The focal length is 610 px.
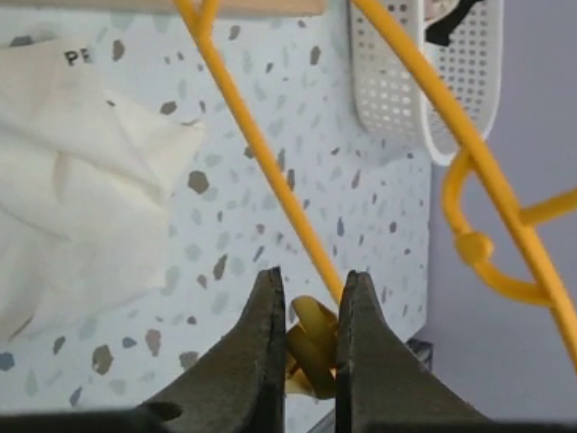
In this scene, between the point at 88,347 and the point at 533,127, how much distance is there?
55.8 centimetres

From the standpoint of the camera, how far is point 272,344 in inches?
3.97

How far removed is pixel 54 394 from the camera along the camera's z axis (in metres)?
0.37

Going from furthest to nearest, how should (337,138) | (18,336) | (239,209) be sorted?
(337,138)
(239,209)
(18,336)

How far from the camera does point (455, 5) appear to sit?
0.60 metres

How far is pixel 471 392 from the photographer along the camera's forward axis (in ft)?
2.74

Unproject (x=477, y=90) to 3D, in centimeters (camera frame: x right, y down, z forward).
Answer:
(22.8, -15.2, 70.9)

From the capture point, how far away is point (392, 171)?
2.269 ft

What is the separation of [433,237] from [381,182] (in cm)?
18.2

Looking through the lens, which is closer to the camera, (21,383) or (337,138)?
(21,383)

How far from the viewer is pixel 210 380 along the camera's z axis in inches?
3.44

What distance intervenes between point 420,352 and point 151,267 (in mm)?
557

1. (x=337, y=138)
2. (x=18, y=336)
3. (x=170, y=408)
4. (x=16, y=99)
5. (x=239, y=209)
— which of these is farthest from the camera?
(x=337, y=138)

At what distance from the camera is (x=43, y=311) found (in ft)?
1.09

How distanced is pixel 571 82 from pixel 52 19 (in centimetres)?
57.0

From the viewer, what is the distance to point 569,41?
0.66 meters

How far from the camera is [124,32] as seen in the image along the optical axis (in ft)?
1.21

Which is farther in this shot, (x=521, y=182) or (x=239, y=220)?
(x=521, y=182)

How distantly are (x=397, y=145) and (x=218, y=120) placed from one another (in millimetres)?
306

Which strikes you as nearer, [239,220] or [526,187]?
[239,220]

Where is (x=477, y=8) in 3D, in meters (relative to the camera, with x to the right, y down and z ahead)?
(0.222, -0.245, 0.685)

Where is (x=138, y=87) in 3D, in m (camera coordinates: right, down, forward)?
(-0.091, -0.080, 0.383)

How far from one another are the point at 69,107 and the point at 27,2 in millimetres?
56
